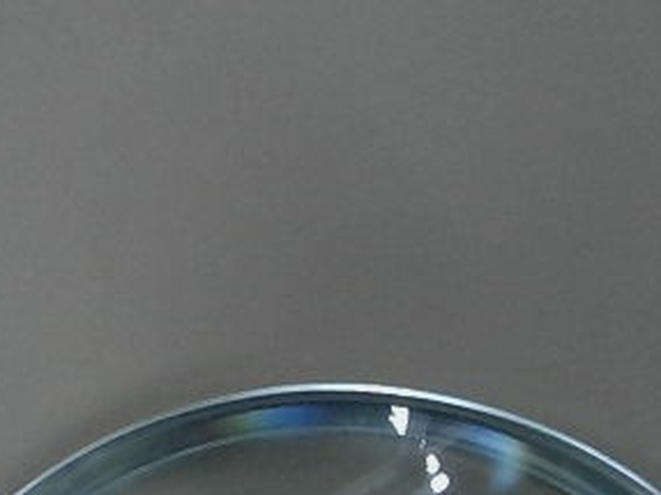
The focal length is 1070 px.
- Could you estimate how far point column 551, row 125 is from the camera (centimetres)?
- Roughly 20.4 centimetres from the viewpoint.
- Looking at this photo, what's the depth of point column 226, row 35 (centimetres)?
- I'd say 20.3 centimetres.
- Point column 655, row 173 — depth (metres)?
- Roughly 0.204 metres from the viewpoint.
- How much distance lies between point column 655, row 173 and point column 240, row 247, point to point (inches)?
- 3.0 inches or so.
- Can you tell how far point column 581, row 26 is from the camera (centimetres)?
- Somewhere near 20.8 centimetres.
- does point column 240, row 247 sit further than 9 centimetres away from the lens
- Yes.
